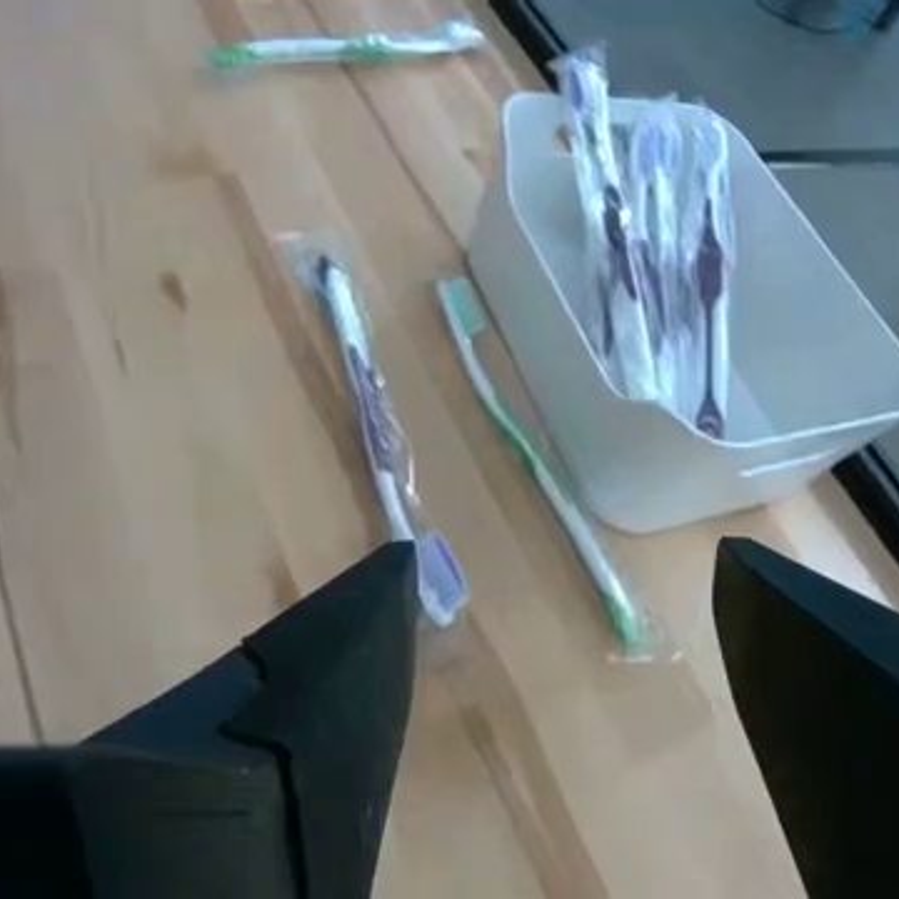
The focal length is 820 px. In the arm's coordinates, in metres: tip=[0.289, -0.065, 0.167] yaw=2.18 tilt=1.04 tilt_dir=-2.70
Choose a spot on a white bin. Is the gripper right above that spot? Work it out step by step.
White bin: at (825, 378)
Spot straight below the gripper: (379, 851)
Gap right in the picture ~ 0.182 m
Gap up in the picture ~ 0.206 m
Picture right, in the arm's axes = (cos(yaw), sin(yaw)) = (cos(2.18), sin(2.18)) = (-0.572, 0.820)
Picture up, in the arm's axes = (-sin(yaw), cos(yaw)) = (-0.820, -0.572)
Move = gap right * picture right + gap up * picture up = 0.182 * (-0.572, 0.820) + 0.206 * (-0.820, -0.572) = (-0.273, 0.031) m
Target = tip + move = (0.289, -0.065) + (-0.273, 0.031) = (0.016, -0.034) m
Length of the move = sqrt((-0.273)**2 + 0.031**2) = 0.275 m
Lined up (within 0.02 m)? 0.275 >= 0.02, so no
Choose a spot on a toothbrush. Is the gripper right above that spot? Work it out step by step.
Toothbrush: at (458, 298)
Spot straight below the gripper: (379, 851)
Gap right in the picture ~ 0.010 m
Gap up in the picture ~ 0.233 m
Picture right, in the arm's axes = (cos(yaw), sin(yaw)) = (cos(2.18), sin(2.18)) = (-0.572, 0.820)
Picture up, in the arm's axes = (-sin(yaw), cos(yaw)) = (-0.820, -0.572)
Move = gap right * picture right + gap up * picture up = 0.010 * (-0.572, 0.820) + 0.233 * (-0.820, -0.572) = (-0.197, -0.125) m
Target = tip + move = (0.289, -0.065) + (-0.197, -0.125) = (0.092, -0.190) m
Length of the move = sqrt((-0.197)**2 + (-0.125)**2) = 0.233 m
Lined up (within 0.02 m)? 0.233 >= 0.02, so no
